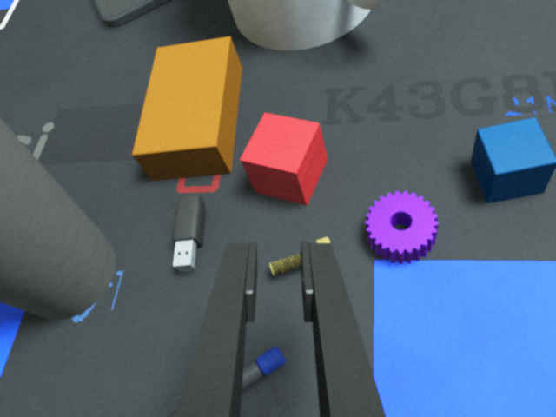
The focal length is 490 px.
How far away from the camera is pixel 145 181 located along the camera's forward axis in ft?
0.82

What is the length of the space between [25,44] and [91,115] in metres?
0.10

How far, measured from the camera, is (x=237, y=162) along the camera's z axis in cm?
24.4

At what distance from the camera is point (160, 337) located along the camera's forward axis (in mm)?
206

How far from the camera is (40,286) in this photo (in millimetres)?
189

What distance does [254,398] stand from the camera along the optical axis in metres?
0.18

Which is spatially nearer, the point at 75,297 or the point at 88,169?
the point at 75,297

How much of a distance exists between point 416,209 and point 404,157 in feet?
0.12

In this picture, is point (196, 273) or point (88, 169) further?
point (88, 169)

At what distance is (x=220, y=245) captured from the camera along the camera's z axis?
0.22m

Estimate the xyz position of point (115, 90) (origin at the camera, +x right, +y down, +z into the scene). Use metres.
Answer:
(-0.098, -0.071, 0.292)

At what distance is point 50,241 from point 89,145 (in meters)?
0.11

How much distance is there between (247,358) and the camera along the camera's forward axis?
0.634 ft

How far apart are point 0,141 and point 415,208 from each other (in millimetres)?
152

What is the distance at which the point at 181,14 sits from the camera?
316mm

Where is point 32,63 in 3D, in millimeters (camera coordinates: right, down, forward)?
(-164, -97, 324)

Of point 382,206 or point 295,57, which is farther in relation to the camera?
point 295,57
